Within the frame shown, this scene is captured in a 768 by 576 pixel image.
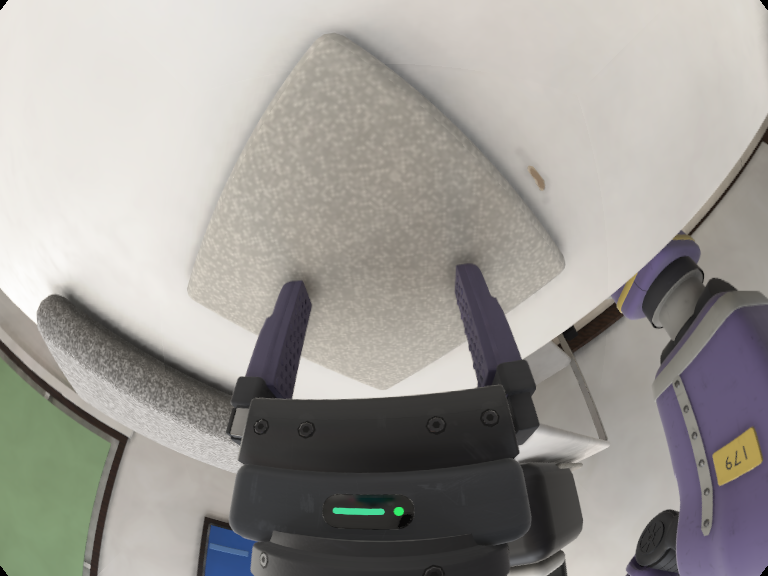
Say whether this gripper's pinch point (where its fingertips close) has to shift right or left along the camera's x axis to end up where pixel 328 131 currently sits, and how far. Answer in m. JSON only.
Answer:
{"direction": "left", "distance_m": 0.018}

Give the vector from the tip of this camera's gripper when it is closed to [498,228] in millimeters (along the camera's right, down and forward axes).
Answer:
(52, -25, -14)

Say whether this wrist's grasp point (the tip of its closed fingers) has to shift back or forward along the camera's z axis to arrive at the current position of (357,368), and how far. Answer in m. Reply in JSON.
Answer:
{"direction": "forward", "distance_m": 0.054}

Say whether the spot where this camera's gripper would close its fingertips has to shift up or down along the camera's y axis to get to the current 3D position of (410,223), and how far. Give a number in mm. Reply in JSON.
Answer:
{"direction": "up", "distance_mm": 26}

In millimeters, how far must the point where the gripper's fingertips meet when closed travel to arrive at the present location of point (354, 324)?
36

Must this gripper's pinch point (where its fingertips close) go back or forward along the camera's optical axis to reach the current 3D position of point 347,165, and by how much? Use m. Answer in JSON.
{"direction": "back", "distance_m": 0.032}

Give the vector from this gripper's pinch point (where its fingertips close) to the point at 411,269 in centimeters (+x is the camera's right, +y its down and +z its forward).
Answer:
(1.5, -0.8, 0.1)

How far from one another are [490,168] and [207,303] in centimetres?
16.2

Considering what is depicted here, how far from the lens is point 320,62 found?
73 mm

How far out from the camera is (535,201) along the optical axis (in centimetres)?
12.2

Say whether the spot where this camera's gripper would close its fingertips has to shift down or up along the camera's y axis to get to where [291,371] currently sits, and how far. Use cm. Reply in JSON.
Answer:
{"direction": "down", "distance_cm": 3.3}

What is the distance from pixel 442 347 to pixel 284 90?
157mm

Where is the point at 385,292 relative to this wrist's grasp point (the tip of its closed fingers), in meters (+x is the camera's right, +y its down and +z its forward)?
(0.003, 0.003, 0.010)

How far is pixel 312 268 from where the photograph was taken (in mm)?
130

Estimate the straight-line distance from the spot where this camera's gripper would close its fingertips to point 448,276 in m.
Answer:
0.033

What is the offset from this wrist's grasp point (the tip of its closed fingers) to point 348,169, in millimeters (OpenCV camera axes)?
(-11, -43, -31)

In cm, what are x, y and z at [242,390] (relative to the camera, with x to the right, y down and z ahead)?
(-4.6, 3.3, 8.1)

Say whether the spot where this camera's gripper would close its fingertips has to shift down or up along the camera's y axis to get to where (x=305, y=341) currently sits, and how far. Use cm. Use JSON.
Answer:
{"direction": "down", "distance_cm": 3.3}

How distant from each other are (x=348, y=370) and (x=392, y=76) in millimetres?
169

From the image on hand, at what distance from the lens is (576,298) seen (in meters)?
0.166
